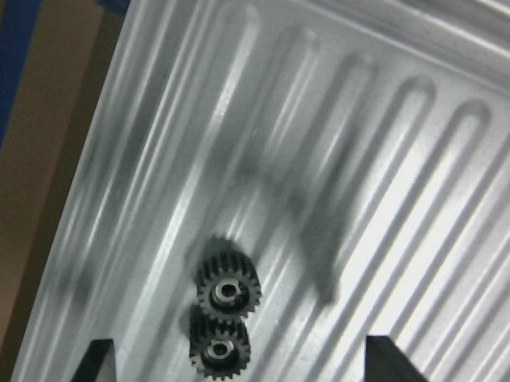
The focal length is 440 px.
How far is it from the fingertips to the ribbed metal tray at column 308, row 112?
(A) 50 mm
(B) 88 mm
(B)
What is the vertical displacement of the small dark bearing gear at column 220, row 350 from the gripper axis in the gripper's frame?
1 mm up
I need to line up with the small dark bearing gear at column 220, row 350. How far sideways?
6 mm left
